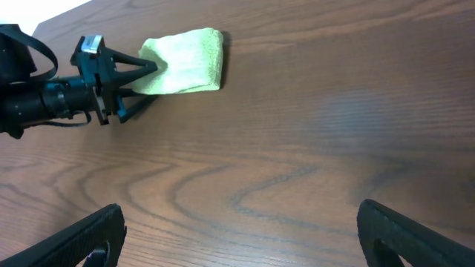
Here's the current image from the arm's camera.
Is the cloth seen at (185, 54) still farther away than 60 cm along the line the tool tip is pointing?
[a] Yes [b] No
[b]
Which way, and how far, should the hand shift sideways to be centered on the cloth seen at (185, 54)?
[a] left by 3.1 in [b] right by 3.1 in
[a]
